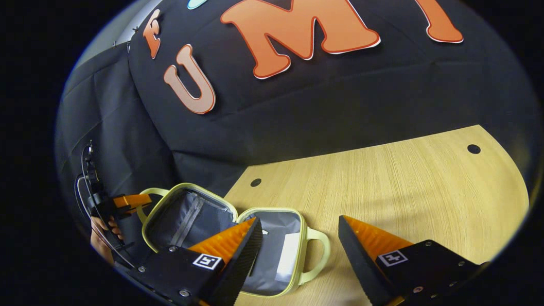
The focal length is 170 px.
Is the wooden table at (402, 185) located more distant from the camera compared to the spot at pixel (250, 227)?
yes
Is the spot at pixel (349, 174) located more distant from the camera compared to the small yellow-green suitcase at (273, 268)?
yes
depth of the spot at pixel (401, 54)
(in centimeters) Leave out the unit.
23.8
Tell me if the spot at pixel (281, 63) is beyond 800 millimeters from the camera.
no
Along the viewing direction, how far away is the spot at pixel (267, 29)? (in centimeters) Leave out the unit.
31.7
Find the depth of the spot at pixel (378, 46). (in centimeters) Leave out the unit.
25.3
